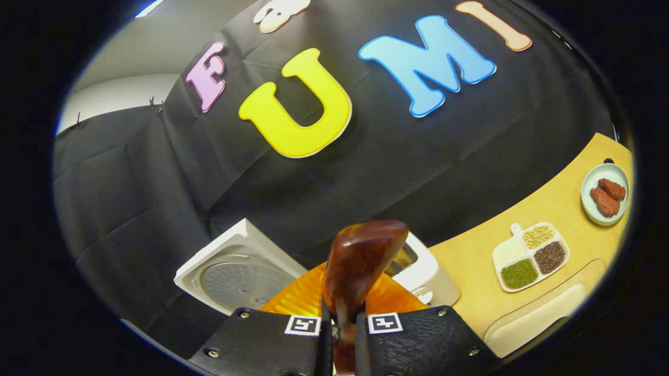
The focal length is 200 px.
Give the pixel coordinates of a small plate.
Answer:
[604, 194]

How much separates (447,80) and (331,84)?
0.33 meters

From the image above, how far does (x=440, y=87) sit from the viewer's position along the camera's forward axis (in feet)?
1.33

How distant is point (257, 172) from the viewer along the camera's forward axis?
2.072ft

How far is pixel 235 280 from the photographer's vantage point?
253mm

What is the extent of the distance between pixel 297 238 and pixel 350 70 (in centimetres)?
65.0

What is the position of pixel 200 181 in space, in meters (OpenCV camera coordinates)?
(-0.567, -0.023, 0.685)

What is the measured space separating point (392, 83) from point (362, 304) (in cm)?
54.2

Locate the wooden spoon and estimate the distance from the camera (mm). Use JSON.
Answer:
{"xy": [360, 268], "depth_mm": 70}

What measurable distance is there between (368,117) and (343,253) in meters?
0.49

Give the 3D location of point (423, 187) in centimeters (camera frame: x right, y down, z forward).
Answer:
(25.1, 0.0, 51.0)

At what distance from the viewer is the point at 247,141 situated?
603mm

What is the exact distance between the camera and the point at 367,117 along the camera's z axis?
0.49 meters

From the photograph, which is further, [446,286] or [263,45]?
[263,45]

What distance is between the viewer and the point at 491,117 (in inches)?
14.98

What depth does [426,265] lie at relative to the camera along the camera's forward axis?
25.6cm

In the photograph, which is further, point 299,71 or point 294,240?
point 294,240

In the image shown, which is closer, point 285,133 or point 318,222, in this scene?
point 285,133

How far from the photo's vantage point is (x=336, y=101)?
18.85 inches
